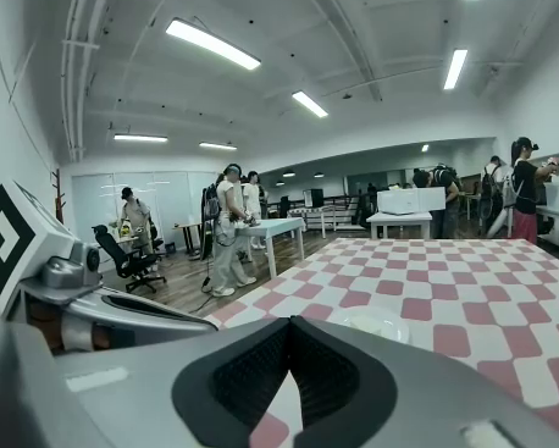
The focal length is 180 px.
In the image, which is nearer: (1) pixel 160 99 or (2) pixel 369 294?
(2) pixel 369 294

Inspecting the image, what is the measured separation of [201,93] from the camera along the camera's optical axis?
345.7 centimetres

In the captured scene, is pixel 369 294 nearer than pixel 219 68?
Yes

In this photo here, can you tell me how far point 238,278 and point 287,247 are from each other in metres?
1.863

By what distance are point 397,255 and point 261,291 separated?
0.526 m

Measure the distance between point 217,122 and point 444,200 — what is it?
5632mm

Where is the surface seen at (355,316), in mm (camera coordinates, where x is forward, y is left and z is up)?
(332, -154, -189)

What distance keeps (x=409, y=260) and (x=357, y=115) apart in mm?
4691

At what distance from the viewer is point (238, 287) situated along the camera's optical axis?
2.295 meters

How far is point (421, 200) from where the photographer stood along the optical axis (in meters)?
1.555

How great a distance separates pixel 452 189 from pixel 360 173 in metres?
3.644

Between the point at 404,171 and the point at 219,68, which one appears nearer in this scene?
the point at 219,68

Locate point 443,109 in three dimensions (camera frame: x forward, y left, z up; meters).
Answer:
(2.868, -3.620, 2.624)

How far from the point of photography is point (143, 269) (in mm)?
2440

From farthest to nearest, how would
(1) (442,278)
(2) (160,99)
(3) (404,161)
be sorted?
(3) (404,161), (2) (160,99), (1) (442,278)

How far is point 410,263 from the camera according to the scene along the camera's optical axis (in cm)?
54.5

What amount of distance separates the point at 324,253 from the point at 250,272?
2095 millimetres

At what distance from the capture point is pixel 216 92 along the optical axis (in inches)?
138.33

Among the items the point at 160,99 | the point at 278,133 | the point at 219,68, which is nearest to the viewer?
the point at 219,68

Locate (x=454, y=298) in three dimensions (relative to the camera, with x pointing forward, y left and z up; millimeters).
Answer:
(301, -397, -169)

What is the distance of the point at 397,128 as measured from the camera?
11.765ft

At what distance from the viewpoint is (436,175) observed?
1.677m

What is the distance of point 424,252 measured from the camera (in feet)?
2.007
